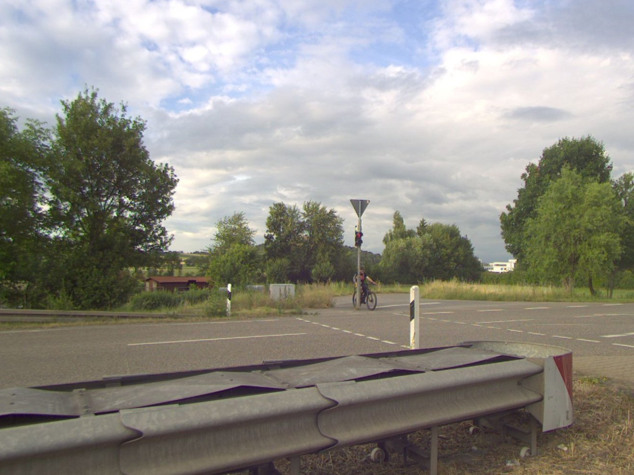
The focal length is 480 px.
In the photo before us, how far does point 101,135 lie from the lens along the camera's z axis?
1606 centimetres

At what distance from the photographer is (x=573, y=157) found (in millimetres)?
37739

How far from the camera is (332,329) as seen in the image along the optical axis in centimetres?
1106

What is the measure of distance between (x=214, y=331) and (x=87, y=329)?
3.02 meters

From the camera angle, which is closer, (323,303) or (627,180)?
(323,303)

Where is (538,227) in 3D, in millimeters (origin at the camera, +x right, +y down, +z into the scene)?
(15719, -643, 33754)

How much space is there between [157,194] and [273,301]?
5837 millimetres

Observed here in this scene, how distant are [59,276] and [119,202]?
3.02 m

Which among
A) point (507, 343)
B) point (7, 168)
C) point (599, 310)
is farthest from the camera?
point (599, 310)

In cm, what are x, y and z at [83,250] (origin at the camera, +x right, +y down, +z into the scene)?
(-832, 45, 1703)

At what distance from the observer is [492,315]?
14910mm

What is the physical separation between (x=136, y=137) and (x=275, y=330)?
8382mm

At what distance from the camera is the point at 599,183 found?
31.9 metres

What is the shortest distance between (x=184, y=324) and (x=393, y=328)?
5.30 metres

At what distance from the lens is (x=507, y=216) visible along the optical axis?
131 feet

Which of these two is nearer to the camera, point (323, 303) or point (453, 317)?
point (453, 317)

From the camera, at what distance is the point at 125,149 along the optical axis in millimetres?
15436

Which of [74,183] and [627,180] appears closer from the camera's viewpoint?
[74,183]

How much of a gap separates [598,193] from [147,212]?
29.4 m

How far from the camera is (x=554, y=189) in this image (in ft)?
108

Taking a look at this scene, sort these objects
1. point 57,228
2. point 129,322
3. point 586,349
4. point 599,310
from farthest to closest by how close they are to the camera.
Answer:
point 599,310, point 57,228, point 129,322, point 586,349

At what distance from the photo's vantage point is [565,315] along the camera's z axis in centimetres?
1493

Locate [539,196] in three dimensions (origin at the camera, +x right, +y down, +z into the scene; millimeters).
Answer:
(15192, -2694, 32490)
